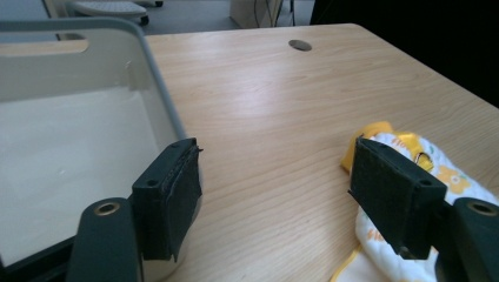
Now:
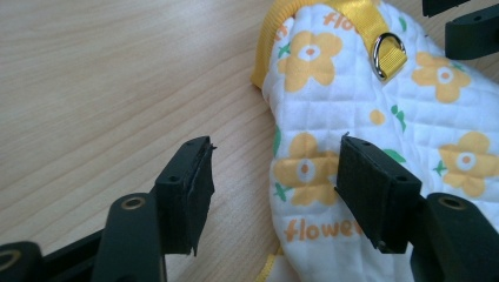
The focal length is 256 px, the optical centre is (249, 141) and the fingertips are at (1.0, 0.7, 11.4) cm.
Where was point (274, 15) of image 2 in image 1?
[364, 133]
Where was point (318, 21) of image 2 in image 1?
[387, 141]
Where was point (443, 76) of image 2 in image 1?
[454, 180]
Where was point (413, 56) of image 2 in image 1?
[437, 166]
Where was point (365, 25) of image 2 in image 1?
[411, 146]
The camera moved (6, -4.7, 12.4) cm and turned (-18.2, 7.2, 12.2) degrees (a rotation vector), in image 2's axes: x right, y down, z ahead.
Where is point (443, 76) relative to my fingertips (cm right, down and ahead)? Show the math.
Same point in image 1: (454, 180)
Lens distortion: small, but there's too little parallax to triangulate reliably
Depth ≈ 12.8 cm
Right of the camera = (x − centre x) × depth / focal length = (443 − 249) × 12.8 / 256 = 9.7 cm
Down from the camera = (y − centre y) × depth / focal length = (76 − 141) × 12.8 / 256 = -3.2 cm
From the fingertips = (right, down, depth) − fingertips = (9.7, -3.2, 12.8) − (1.0, 0.7, 11.4) = (8.7, -3.9, 1.4) cm
Between the fingers? no
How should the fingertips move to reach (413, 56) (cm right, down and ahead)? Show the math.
Same point in image 1: (437, 166)
Lens distortion: small, but there's too little parallax to triangulate reliably
Depth ≈ 13.1 cm
Right of the camera = (x − centre x) × depth / focal length = (413 − 249) × 13.1 / 256 = 8.4 cm
Down from the camera = (y − centre y) × depth / focal length = (56 − 141) × 13.1 / 256 = -4.3 cm
From the fingertips = (right, down, depth) − fingertips = (8.4, -4.3, 13.1) − (1.0, 0.7, 11.4) = (7.4, -5.0, 1.7) cm
Between the fingers? no
